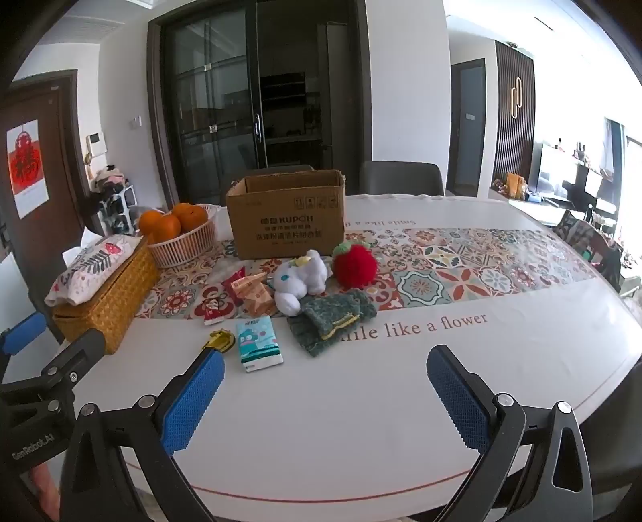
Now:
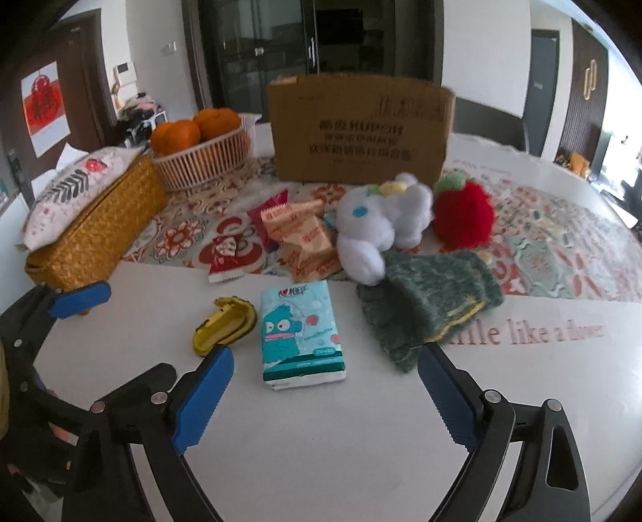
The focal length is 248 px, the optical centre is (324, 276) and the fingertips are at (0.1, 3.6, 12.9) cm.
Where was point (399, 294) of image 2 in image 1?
[307, 318]
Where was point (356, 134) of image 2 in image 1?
[284, 225]
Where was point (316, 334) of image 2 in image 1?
[265, 339]
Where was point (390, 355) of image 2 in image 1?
[305, 348]
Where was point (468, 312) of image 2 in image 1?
[347, 321]
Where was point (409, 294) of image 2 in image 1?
[310, 316]
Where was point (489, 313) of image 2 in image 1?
[369, 321]
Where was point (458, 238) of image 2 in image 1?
[350, 282]
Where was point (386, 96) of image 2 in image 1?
[299, 197]
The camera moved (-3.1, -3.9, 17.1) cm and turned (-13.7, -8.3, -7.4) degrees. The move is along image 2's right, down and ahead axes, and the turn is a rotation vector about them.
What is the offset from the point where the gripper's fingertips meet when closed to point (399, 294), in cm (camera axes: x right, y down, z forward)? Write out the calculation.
Same point in image 1: (307, 318)
Lens distortion: small
Corrected for the turn = (307, 318) rotated by (13.7, 8.3, 7.4) degrees = (342, 258)
Parallax in x = 342 − 399 = -57 px
Pixels from centre = 342 − 324 = 18 px
Depth = (focal length × move right − pixels from centre × move ahead) / parallax = (248 × (-3.1) − 18 × 17.1) / (-57) = (-768.8 − 307.8) / (-57) = -1076.6 / (-57) = 18.9 cm
Right of the camera ≈ 5.9 cm
Down from the camera ≈ 1.5 cm
Offset = (right, down, depth) − fingertips = (5.9, 1.5, 18.9) − (0.1, 3.6, 12.9) = (5.8, -2.1, 6.0) cm
Between the fingers? no
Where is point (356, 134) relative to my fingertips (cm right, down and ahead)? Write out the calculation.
Same point in image 1: (284, 225)
Lens distortion: too large to triangulate
Estimated depth ≈ 26.9 cm
Right of the camera ≈ 4.0 cm
Down from the camera ≈ -17.6 cm
Offset = (right, down, depth) − fingertips = (4.0, -17.6, 26.9) − (0.1, 3.6, 12.9) = (3.9, -21.2, 14.0) cm
Between the fingers? no
